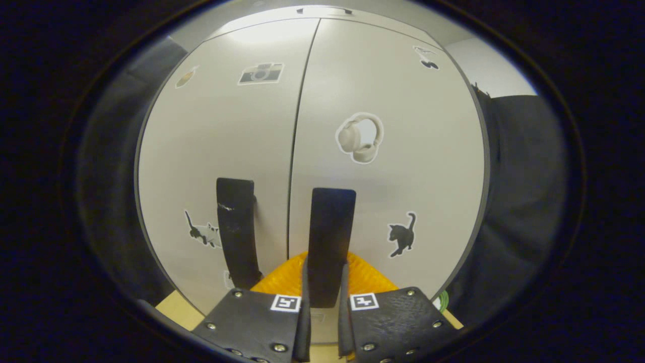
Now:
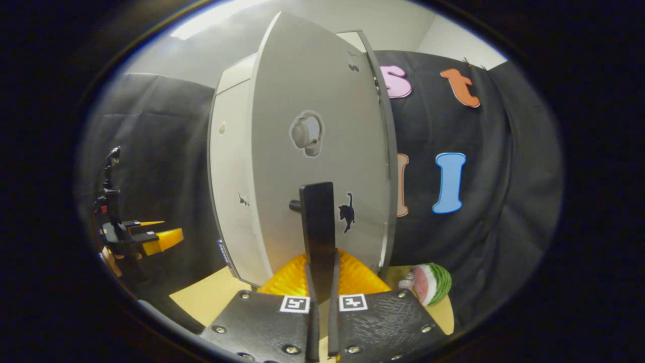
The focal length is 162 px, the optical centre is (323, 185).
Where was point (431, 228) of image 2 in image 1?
hidden
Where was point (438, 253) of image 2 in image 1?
hidden
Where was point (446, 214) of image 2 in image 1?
hidden
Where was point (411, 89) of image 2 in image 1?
hidden
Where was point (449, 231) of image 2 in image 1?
hidden
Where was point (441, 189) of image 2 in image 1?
hidden
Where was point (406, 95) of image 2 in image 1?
hidden
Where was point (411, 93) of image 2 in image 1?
hidden
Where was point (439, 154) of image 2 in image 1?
hidden
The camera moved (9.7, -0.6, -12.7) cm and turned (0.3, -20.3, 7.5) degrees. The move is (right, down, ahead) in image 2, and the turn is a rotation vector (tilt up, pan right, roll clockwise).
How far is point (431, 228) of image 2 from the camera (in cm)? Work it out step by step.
Match in image 1: hidden, so can't triangulate
Depth by eye ≈ 56.2 cm
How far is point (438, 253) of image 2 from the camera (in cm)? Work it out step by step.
Match in image 1: hidden, so can't triangulate
Depth by eye ≈ 56.3 cm
